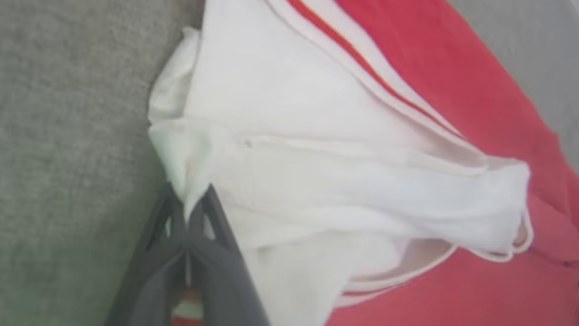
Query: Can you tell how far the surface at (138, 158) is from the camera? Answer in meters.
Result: About 0.107 m
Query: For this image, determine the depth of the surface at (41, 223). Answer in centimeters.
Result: About 8.9 cm
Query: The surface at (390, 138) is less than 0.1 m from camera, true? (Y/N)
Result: N
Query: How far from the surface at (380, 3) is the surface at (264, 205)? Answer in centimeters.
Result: About 11.1 cm
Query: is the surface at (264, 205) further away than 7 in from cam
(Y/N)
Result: N
